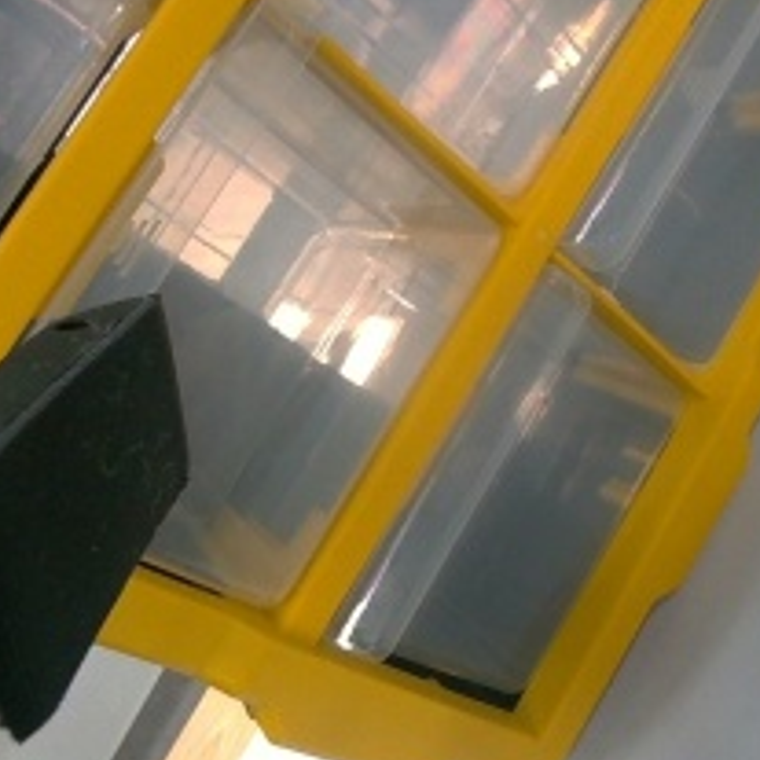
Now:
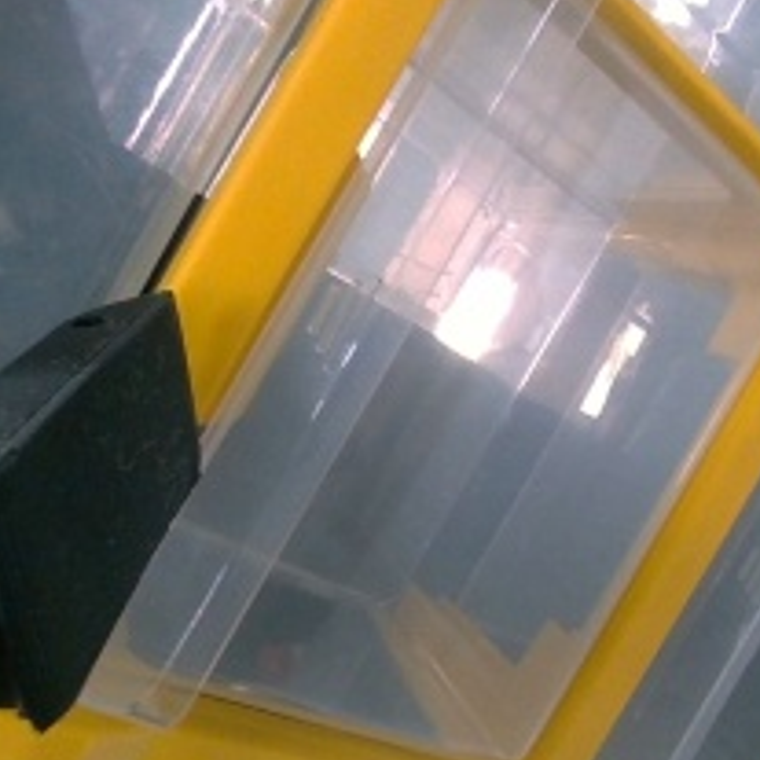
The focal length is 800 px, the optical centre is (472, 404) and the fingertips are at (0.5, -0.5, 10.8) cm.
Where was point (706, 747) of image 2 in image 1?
[435, 610]
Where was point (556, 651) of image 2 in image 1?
[310, 527]
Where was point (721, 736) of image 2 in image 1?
[454, 613]
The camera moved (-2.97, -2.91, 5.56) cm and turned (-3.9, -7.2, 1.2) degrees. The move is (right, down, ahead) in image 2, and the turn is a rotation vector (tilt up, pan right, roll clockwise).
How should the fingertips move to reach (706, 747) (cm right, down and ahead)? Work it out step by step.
In image 1: (435, 610)
Lens distortion: small
Without the rotation = (435, 610) rotated by (3.9, 7.2, -1.2) degrees = (539, 553)
Shift in y = 553 - 747 = -194 px
Pixels from centre = 553 - 404 = 149 px
Depth = (focal length · move down - pixels from centre · move ahead) / shift = (800 · (-2.91) - 149 · 5.56) / (-194) = (-2328 - 828.44) / (-194) = -3156.44 / (-194) = 16.3 cm
Right of the camera = (x - centre x) · depth / focal length = (706 - 472) · 16.3 / 800 = 4.8 cm
Down from the camera = (y - centre y) · depth / focal length = (747 - 404) · 16.3 / 800 = 7.0 cm
From the fingertips = (right, down, depth) - fingertips = (4.8, 7.0, 16.3) - (0.5, -0.5, 10.8) = (4.3, 7.5, 5.5) cm
Between the fingers? no
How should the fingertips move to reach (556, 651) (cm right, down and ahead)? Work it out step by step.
In image 1: (310, 527)
Lens distortion: small
Without the rotation = (310, 527) rotated by (3.9, 7.2, -1.2) degrees = (415, 472)
Shift in y = 472 - 651 = -179 px
Pixels from centre = 472 - 404 = 68 px
Depth = (focal length · move down - pixels from centre · move ahead) / shift = (800 · (-2.91) - 68 · 5.56) / (-179) = (-2328 - 378.08) / (-179) = -2706.08 / (-179) = 15.1 cm
Right of the camera = (x - centre x) · depth / focal length = (556 - 472) · 15.1 / 800 = 1.6 cm
Down from the camera = (y - centre y) · depth / focal length = (651 - 404) · 15.1 / 800 = 4.7 cm
From the fingertips = (right, down, depth) - fingertips = (1.6, 4.7, 15.1) - (0.5, -0.5, 10.8) = (1.1, 5.2, 4.3) cm
Between the fingers? no
